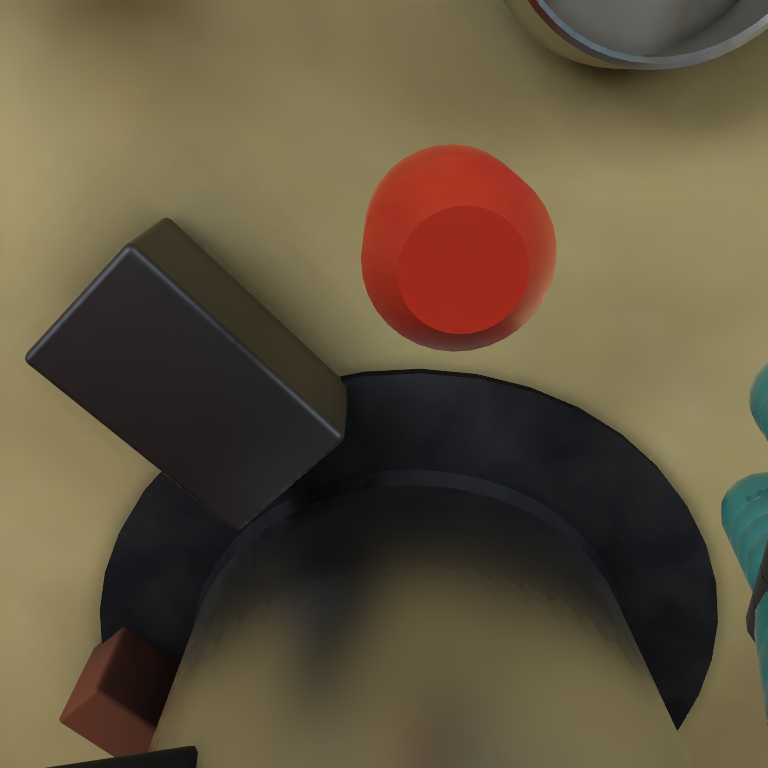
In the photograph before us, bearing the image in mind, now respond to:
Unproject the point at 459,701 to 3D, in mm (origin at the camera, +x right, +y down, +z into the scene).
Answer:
(21, 88, 205)

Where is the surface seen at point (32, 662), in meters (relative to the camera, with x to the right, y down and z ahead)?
(-0.177, 0.140, 0.371)

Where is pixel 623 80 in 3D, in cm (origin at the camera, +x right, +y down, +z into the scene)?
(8.5, -10.8, 26.2)

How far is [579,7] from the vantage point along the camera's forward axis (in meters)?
0.249

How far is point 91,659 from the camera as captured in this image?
354 millimetres

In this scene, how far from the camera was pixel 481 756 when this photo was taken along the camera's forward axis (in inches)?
7.48

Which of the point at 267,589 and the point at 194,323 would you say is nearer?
the point at 194,323

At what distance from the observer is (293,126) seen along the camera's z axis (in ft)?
0.879

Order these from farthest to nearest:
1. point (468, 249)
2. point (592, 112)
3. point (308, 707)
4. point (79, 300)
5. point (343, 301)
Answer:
point (343, 301)
point (592, 112)
point (79, 300)
point (308, 707)
point (468, 249)

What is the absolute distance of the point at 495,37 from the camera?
256mm

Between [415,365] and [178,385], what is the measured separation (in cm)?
9.8

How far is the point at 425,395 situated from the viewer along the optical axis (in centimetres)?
30.5

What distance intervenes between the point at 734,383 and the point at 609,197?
99mm

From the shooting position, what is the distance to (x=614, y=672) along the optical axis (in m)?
0.243

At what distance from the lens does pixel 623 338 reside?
0.301 m

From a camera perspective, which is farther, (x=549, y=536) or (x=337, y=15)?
(x=549, y=536)

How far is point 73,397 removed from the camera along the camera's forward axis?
0.850ft

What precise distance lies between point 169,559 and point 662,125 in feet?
0.900

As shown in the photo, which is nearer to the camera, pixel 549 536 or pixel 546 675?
pixel 546 675

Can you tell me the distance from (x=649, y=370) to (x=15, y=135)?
10.33 inches

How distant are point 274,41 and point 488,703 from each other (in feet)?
0.738

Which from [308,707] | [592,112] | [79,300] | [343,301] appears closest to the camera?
[308,707]

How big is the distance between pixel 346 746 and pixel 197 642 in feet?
0.363
